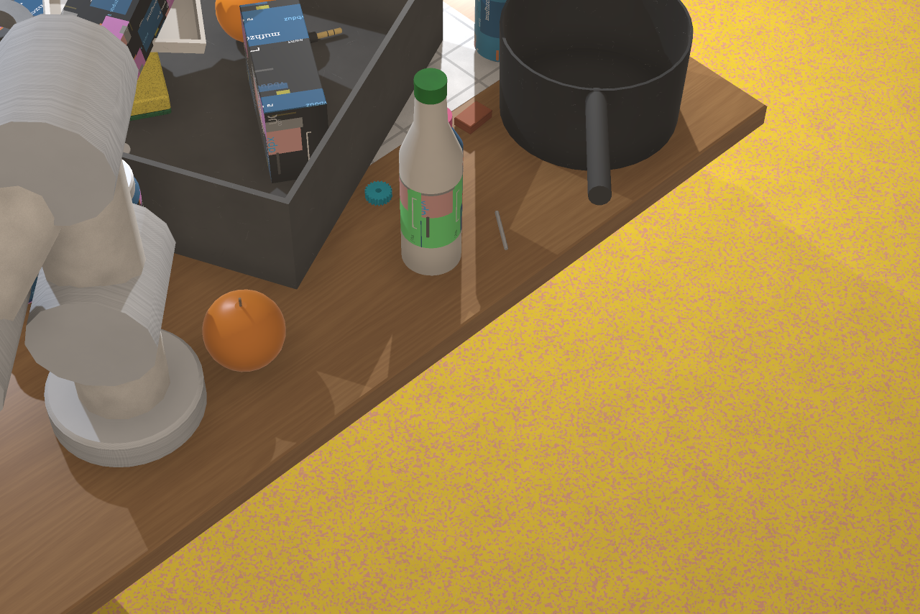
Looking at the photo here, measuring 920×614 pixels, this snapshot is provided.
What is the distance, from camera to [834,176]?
2748 millimetres

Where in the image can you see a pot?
(591,61)

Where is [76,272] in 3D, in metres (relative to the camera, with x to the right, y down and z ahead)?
(-0.307, -0.027, 1.325)

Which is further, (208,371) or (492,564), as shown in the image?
(492,564)

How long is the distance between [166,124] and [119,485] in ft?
1.51

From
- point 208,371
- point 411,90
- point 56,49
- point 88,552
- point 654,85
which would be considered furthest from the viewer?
point 411,90

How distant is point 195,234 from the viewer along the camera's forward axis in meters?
1.62

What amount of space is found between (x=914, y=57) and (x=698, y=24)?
1.265ft

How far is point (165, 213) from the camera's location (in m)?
1.61

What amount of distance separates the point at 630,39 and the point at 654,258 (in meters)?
0.83

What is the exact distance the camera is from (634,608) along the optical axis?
2.21 m

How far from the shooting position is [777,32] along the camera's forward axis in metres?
2.98

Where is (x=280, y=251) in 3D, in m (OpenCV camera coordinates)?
(-0.172, -0.053, 1.588)

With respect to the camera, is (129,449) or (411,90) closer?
(129,449)

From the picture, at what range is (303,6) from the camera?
1897 mm

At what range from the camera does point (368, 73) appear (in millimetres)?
1649

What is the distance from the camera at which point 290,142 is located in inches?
65.92

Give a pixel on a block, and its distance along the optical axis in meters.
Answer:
[473,117], 1.767 meters

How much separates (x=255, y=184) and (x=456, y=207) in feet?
0.81
